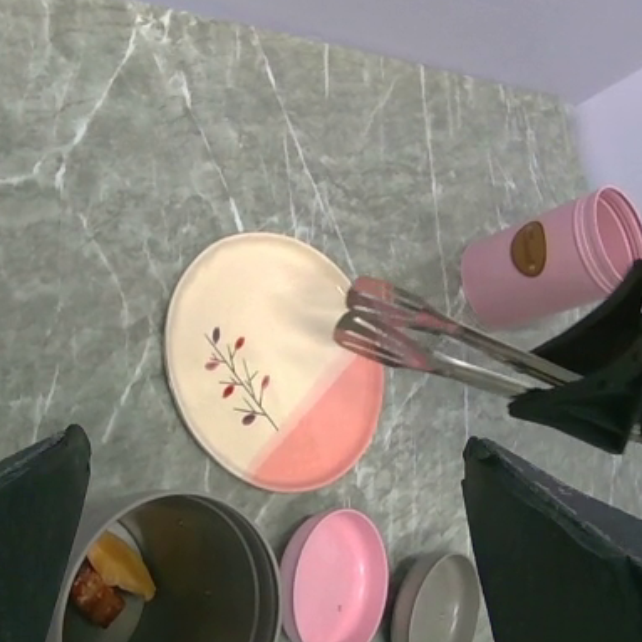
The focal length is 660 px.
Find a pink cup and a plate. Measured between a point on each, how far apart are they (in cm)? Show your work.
Pink cup: pixel (553, 265), depth: about 62.7 cm
Plate: pixel (274, 399), depth: about 51.3 cm
Difference across the image: about 29.1 cm
Depth difference = 62.7 - 51.3 = 11.4 cm
Straight-line distance = sqrt(difference across the image^2 + depth difference^2) = sqrt(29.1^2 + 11.4^2) = 31.3 cm
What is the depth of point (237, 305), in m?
0.511
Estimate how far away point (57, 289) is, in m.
0.433
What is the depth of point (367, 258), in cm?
62.5
